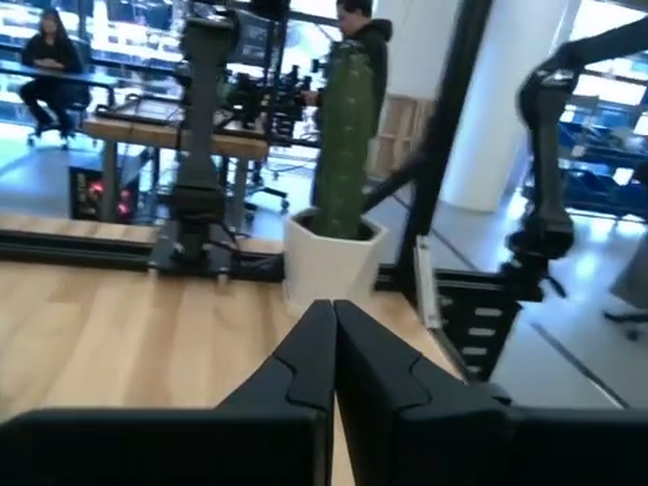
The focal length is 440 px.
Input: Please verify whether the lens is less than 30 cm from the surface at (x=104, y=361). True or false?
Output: False.
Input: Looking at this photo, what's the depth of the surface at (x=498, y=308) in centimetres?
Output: 84.4 cm.
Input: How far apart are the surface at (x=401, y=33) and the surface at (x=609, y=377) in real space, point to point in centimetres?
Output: 367.5 cm.
